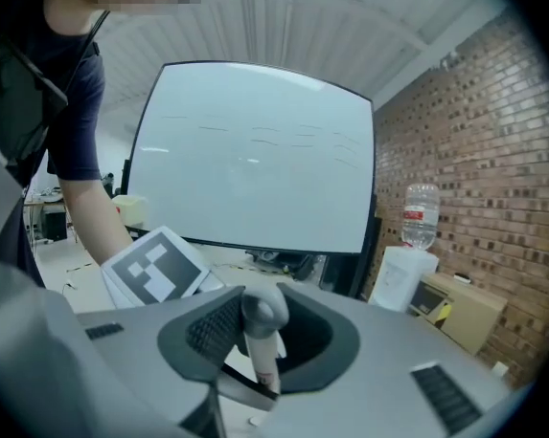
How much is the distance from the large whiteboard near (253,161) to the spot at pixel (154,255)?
20.7 in

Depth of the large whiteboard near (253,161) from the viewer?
21.7 in

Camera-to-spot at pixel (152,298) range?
3.0 in

